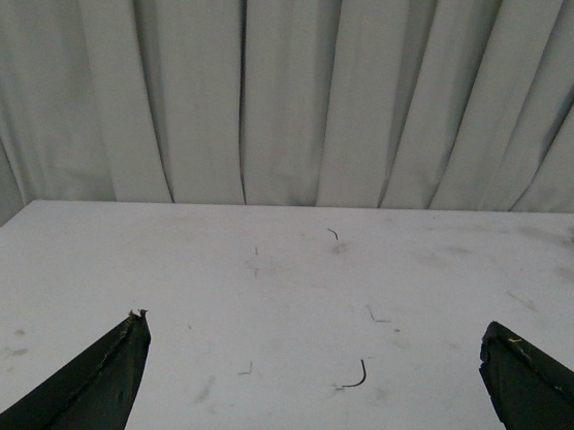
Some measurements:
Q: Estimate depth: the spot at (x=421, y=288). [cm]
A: 52.9cm
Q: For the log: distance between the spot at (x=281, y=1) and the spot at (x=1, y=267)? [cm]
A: 50.3cm
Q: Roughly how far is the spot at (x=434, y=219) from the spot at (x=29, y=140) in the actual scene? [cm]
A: 66.1cm
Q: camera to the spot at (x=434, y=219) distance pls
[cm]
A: 69.2cm
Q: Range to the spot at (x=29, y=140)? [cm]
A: 63.0cm
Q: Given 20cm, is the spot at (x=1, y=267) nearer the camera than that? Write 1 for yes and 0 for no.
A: 0
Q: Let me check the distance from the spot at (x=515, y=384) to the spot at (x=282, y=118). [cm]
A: 55.3cm
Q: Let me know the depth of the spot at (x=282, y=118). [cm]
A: 60.8cm
